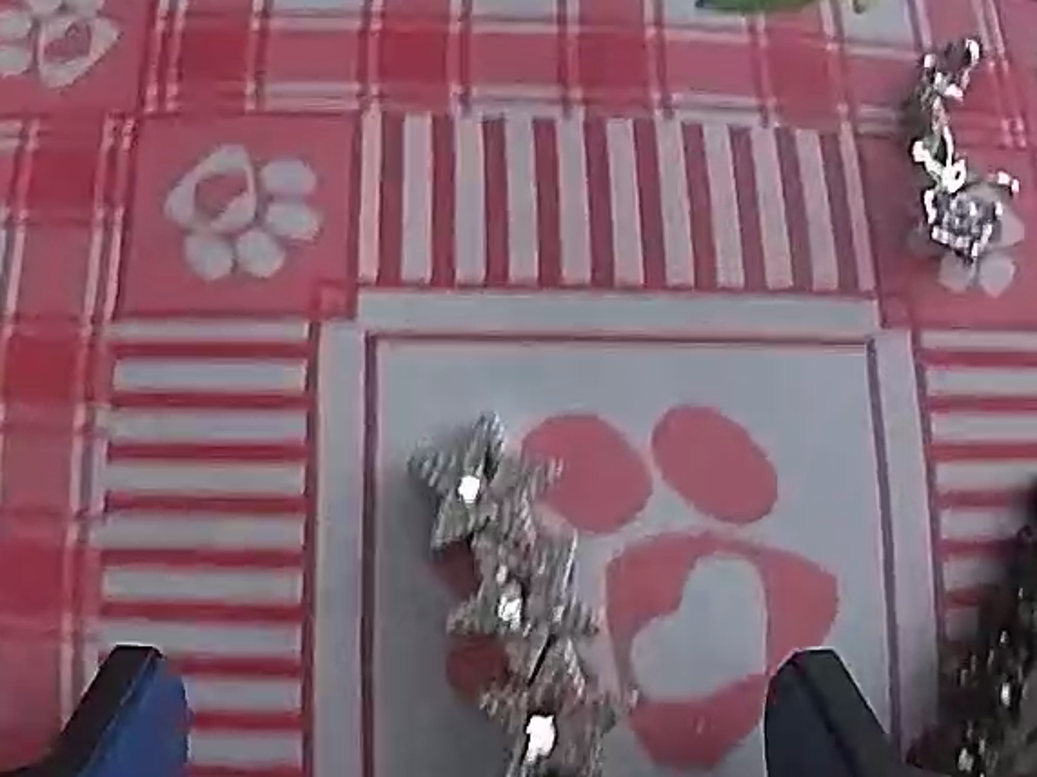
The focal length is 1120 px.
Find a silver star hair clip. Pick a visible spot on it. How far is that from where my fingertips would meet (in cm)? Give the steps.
Where the fingertips would meet: at (467, 669), depth ≈ 13.1 cm
Silver star hair clip: at (553, 705), depth ≈ 12.5 cm
Ahead = object depth - fingertip depth = 12.5 - 13.1 = -0.6 cm
Right of the fingertips ≈ 1.0 cm
Down from the fingertips ≈ 0.3 cm
Straight-line distance = √(ahead² + right² + down²) = √((-0.6)² + 1.0² + 0.3²) = 1.2 cm
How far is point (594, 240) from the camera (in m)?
0.141
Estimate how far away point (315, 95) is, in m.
0.145
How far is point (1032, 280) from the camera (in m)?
0.144
